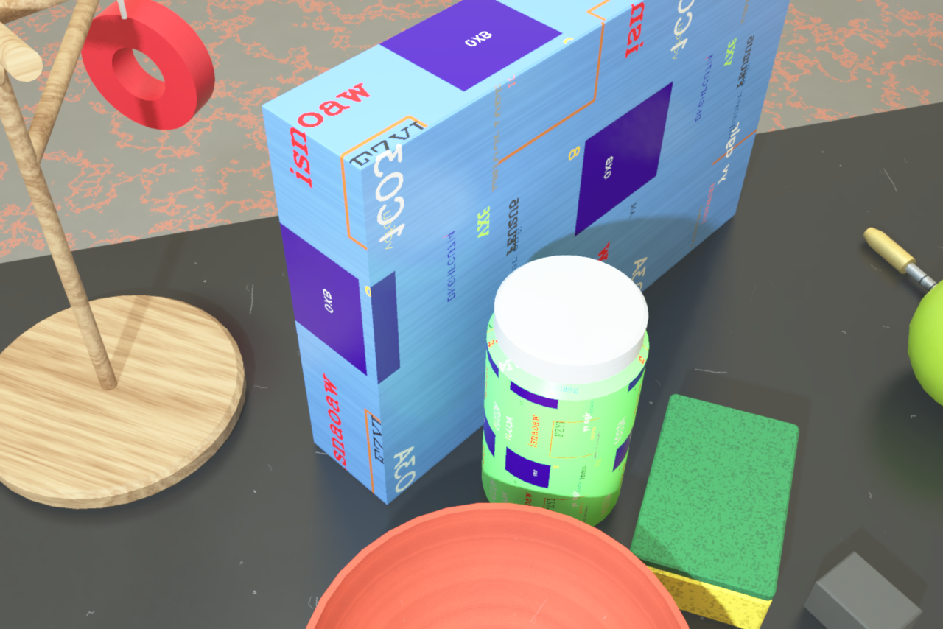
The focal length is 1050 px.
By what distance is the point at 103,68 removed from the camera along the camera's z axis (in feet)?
1.85

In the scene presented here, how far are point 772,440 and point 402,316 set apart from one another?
7.57 inches

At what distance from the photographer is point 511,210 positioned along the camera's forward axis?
44.9 centimetres

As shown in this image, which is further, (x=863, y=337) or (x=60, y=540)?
(x=863, y=337)

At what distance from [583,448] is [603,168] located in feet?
0.45

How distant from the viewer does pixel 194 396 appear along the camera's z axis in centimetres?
53.4

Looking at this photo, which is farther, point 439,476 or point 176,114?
point 176,114

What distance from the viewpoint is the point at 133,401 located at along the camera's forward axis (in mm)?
531

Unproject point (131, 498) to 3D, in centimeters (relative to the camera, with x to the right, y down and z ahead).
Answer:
(-16.3, 8.8, 50.1)

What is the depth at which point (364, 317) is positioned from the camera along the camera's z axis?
416 millimetres

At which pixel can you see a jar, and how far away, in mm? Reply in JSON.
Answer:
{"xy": [562, 386], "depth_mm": 417}

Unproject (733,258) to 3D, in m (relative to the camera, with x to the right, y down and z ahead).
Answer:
(0.158, -0.034, 0.631)

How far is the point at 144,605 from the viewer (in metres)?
0.47

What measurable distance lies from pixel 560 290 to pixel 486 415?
0.07 m

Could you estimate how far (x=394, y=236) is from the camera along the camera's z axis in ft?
1.29

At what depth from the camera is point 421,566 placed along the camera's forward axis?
1.473 feet

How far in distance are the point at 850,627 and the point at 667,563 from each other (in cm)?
8.4

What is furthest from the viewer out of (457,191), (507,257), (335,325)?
(507,257)

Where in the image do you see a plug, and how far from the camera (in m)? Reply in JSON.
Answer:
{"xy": [896, 256], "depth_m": 0.621}
